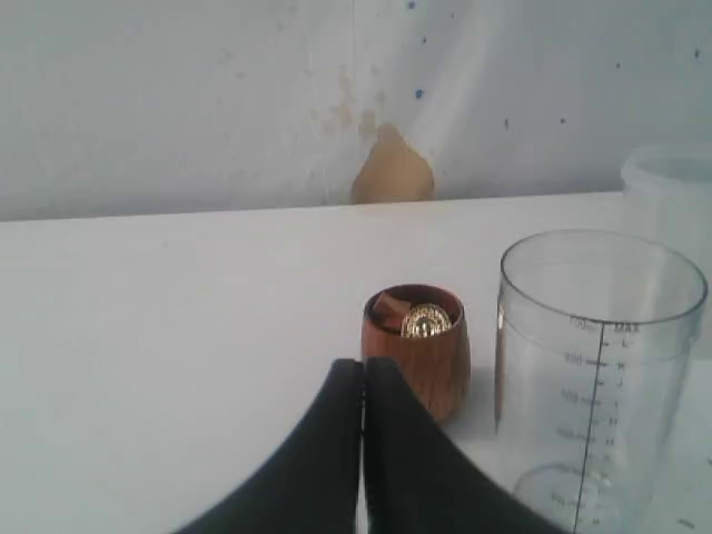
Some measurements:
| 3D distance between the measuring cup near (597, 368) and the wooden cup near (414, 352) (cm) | 12.6 |
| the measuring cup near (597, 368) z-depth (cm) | 23.5 |
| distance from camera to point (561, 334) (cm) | 23.8 |
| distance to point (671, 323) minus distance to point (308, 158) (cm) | -53.3 |
